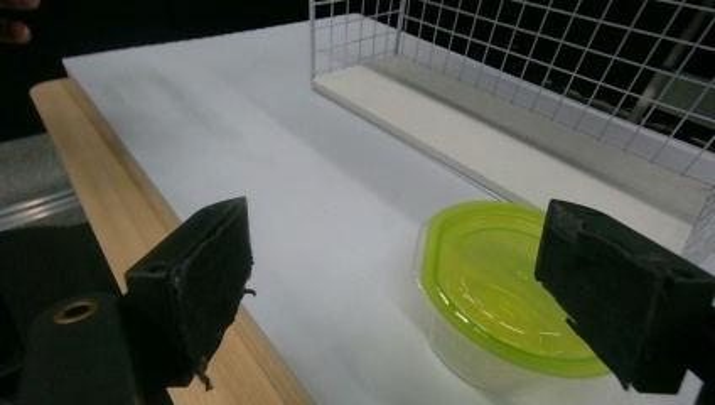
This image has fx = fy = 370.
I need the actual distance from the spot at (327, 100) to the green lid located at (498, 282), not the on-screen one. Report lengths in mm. Straight line: 320 millimetres.
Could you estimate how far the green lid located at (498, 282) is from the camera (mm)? Maybe 179 millimetres.
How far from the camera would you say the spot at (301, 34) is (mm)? The depth is 600 millimetres.
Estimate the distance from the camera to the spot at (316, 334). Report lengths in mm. 214 millimetres, roughly.
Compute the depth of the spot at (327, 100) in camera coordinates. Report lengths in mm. It's roughly 436 millimetres from the lens.
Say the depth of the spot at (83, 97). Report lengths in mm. Around 417 millimetres.
